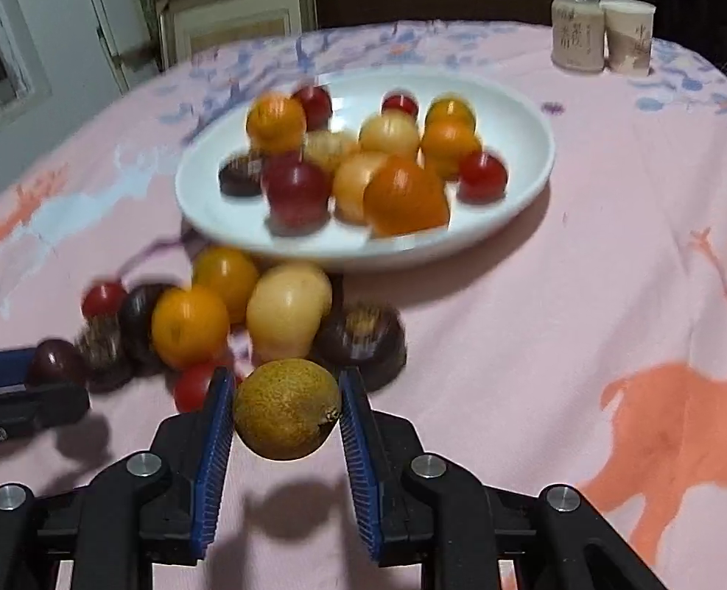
Judging by eye, the small yellow-brown fruit at (286,408) is 4.2 inches from the camera.
Measured in 3D, the distance from the tabletop at (617,296) to the small yellow-brown fruit at (286,408) is 6.9 inches.
Between the point at (422,284) and the point at (5,379), the distance is 8.0 inches.
The range from the camera to the tabletop at (617,296) is 7.9 inches.
